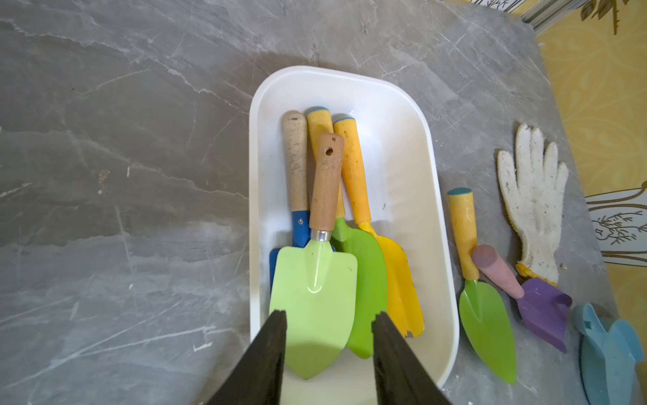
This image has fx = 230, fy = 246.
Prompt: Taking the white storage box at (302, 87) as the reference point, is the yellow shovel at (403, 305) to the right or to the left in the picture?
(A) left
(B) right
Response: B

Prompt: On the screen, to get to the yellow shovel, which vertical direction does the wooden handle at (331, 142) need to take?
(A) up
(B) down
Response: B

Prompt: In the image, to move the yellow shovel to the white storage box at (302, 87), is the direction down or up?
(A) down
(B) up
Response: B

